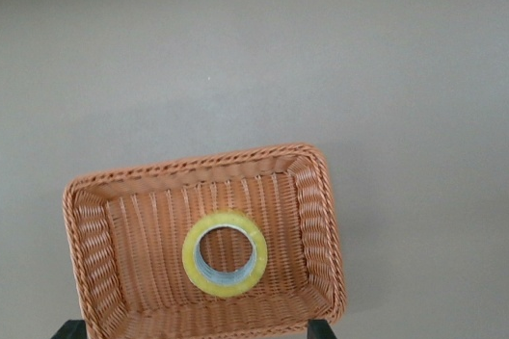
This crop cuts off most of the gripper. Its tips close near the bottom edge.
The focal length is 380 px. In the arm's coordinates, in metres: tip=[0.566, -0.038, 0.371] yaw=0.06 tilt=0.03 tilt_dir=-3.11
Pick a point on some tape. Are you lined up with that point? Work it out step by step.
Tape: pixel (225, 254)
Where the gripper would land: (222, 213)
Offset right in the image ≈ 0.001 m
Offset up in the image ≈ -0.067 m
Image right, in the arm's axes = (cos(yaw), sin(yaw)) = (cos(0.06), sin(0.06)) = (0.998, 0.060)
Image up, in the arm's axes = (-sin(yaw), cos(yaw)) = (-0.060, 0.998)
Move = offset right × image right + offset up × image up = 0.001 × (0.998, 0.060) + (-0.067) × (-0.060, 0.998) = (0.005, -0.067) m
New position = tip + move = (0.566, -0.038) + (0.005, -0.067) = (0.571, -0.105) m
Length of the move = √(0.005² + (-0.067)²) = 0.067 m
Lined up (within 0.02 m)? 0.067 ≥ 0.02, so no
